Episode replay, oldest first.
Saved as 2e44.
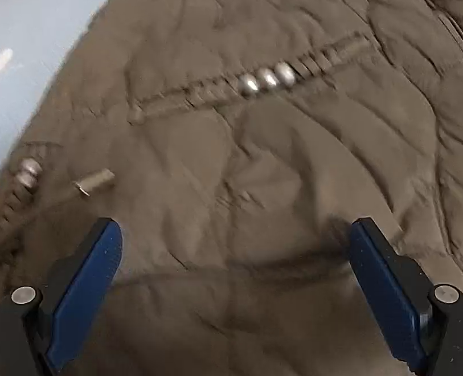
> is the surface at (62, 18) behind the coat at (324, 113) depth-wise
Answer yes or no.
Yes
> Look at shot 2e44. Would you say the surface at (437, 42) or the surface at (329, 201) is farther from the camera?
The surface at (437, 42)
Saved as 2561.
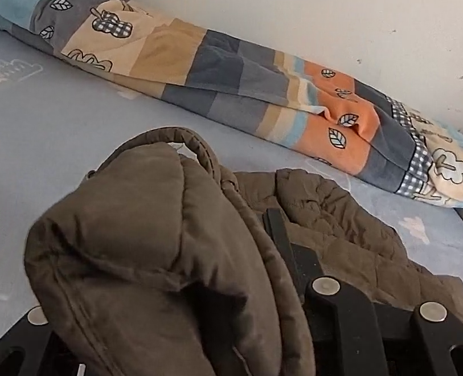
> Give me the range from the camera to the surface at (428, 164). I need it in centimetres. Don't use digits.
Seventy-seven centimetres
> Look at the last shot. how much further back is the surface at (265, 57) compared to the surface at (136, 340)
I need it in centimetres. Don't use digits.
Ninety-three centimetres
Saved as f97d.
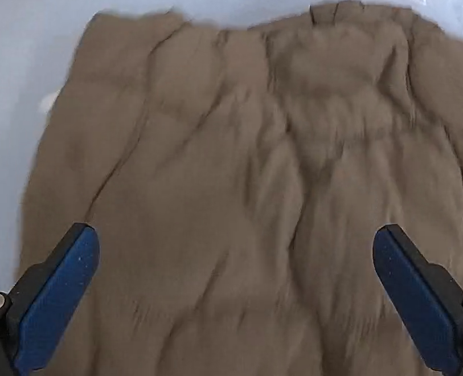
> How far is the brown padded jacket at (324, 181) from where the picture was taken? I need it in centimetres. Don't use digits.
Sixteen centimetres
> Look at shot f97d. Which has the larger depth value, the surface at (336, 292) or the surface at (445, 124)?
The surface at (445, 124)
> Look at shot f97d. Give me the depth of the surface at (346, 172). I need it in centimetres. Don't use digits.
Sixteen centimetres
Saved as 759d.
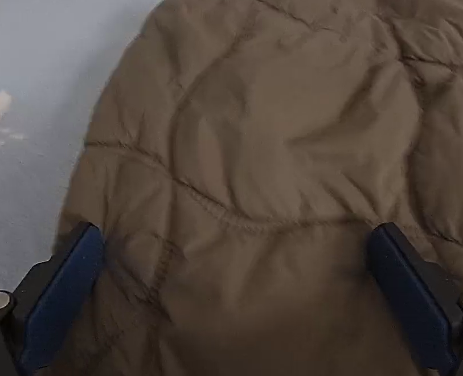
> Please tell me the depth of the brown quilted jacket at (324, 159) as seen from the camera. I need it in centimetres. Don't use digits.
Twelve centimetres
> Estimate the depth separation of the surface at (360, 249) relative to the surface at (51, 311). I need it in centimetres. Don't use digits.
Three centimetres
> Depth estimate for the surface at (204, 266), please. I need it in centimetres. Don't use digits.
Ten centimetres
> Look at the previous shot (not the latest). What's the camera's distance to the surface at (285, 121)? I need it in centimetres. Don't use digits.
Eighteen centimetres
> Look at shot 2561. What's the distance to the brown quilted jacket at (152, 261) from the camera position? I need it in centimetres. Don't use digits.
Six centimetres
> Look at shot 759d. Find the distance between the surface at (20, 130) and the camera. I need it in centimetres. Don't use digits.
Twenty-two centimetres
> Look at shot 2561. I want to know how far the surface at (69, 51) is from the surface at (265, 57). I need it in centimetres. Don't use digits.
Fifty-seven centimetres
